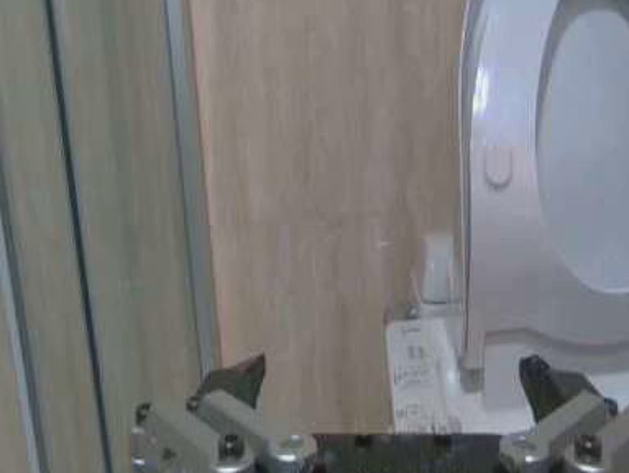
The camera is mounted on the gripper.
The depth at pixel column 293, row 109 is 93.9cm.
The camera sees pixel column 156, row 58 at a depth of 83.7cm.
Out of pixel column 283, row 307 and pixel column 174, row 155, closest to the camera is pixel column 174, row 155.
Seen from the camera, of pixel column 289, row 373 and pixel column 462, row 53 the further one is pixel column 289, row 373.
Judging by eye, pixel column 460, row 365 is 64.6cm from the camera.
